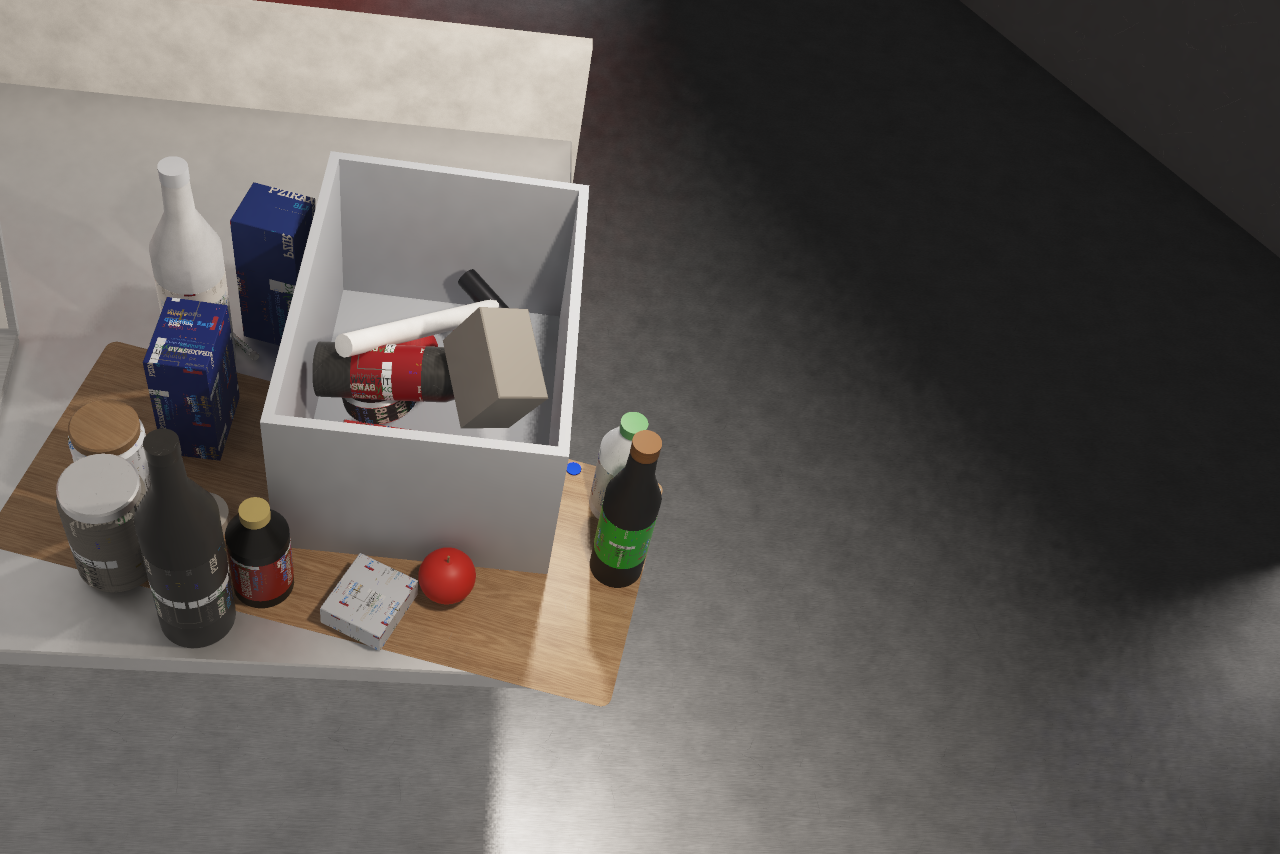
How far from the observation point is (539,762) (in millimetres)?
2100

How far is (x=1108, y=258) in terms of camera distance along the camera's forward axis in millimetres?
3059

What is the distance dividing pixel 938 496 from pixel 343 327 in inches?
52.02

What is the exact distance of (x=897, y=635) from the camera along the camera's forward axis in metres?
2.35

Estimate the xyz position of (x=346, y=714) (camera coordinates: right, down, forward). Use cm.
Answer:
(-46.2, 45.3, 210.1)

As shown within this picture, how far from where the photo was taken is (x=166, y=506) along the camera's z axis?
1203 mm

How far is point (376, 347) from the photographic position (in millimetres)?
1426

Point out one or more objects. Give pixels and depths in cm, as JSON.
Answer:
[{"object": "block", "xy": [494, 368], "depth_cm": 133.2}, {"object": "box", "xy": [269, 256], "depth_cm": 151.2}]

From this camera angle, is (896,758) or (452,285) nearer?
(452,285)

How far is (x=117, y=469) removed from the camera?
1321mm

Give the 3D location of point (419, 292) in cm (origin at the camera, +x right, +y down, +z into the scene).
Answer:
(-28.1, -17.1, 169.9)

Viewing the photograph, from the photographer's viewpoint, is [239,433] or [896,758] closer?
[239,433]

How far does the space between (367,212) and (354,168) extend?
0.07 m

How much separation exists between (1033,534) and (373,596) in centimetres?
152.5

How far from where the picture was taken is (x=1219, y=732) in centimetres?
232.3

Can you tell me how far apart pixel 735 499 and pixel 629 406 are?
28.1cm

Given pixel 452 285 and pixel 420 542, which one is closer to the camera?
pixel 420 542

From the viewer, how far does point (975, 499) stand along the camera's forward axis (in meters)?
2.56
